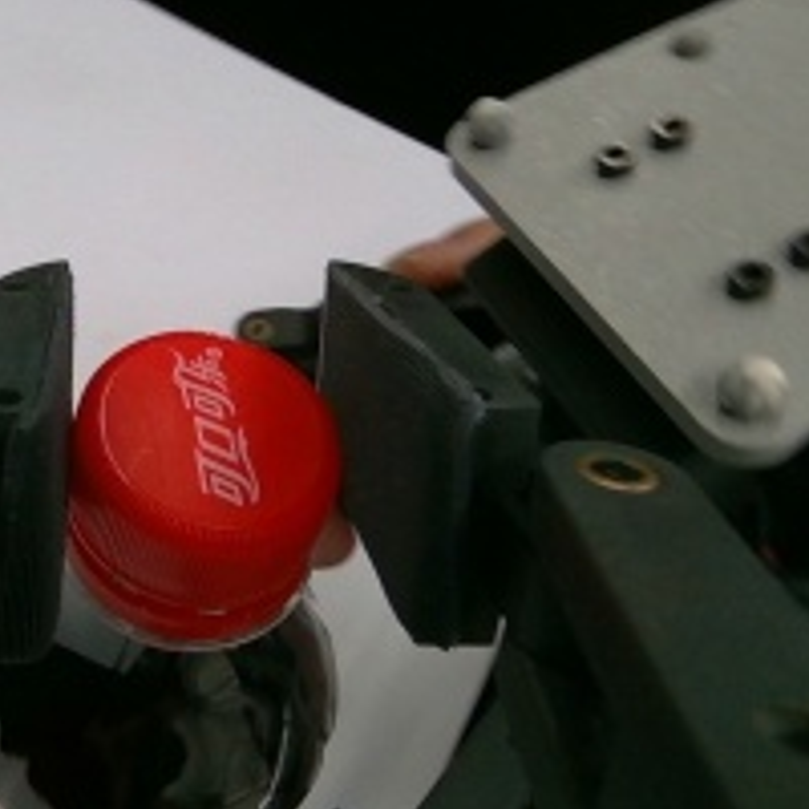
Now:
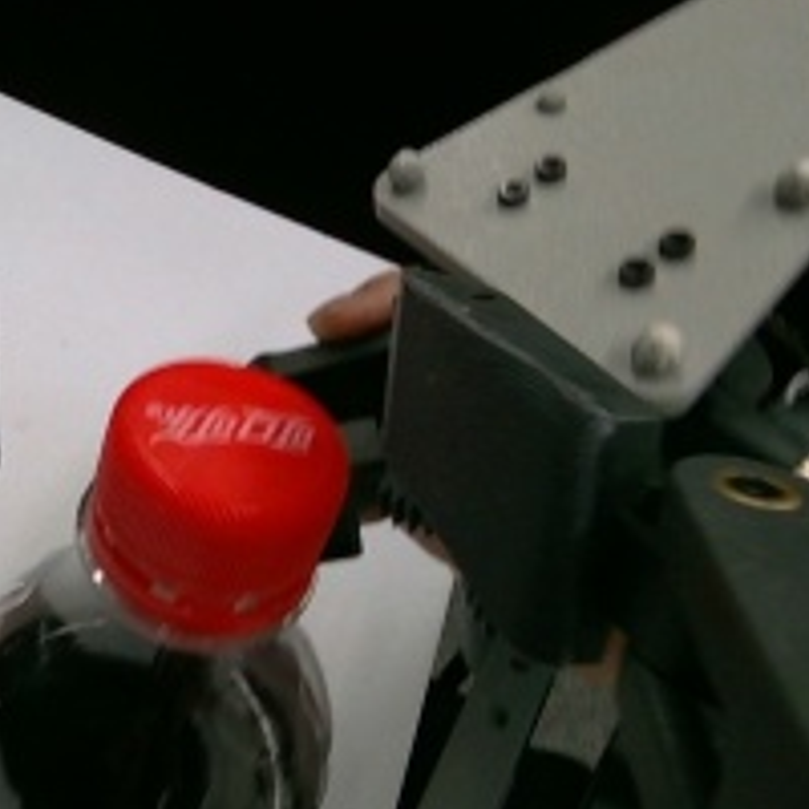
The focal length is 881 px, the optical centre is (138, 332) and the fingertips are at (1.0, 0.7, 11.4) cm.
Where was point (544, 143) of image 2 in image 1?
[671, 97]
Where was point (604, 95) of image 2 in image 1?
[765, 38]
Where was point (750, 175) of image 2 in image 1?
out of view
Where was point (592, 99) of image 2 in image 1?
[748, 42]
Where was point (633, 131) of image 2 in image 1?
[792, 90]
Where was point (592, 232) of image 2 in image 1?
[706, 221]
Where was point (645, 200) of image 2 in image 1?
[787, 185]
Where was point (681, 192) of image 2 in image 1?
out of view
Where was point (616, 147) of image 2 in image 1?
[766, 111]
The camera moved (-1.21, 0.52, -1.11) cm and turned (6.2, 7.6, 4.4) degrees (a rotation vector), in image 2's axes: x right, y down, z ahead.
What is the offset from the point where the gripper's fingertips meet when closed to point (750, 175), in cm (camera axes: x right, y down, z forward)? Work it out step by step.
In image 1: out of view, so can't triangulate
Depth by eye ≈ 12.3 cm
Right of the camera = (x − centre x) × depth / focal length = (750 − 138) × 12.3 / 881 = 8.5 cm
Down from the camera = (y − centre y) × depth / focal length = (175 − 332) × 12.3 / 881 = -2.2 cm
Offset = (right, down, depth) − fingertips = (8.5, -2.2, 12.3) − (1.0, 0.7, 11.4) = (7.5, -2.9, 0.9) cm
Between the fingers? no
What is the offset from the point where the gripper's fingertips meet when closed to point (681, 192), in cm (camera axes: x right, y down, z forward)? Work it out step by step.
In image 1: out of view, so can't triangulate
Depth by eye ≈ 12.4 cm
Right of the camera = (x − centre x) × depth / focal length = (681 − 138) × 12.4 / 881 = 7.6 cm
Down from the camera = (y − centre y) × depth / focal length = (192 − 332) × 12.4 / 881 = -2.0 cm
Offset = (right, down, depth) − fingertips = (7.6, -2.0, 12.4) − (1.0, 0.7, 11.4) = (6.6, -2.7, 1.0) cm
Between the fingers? no
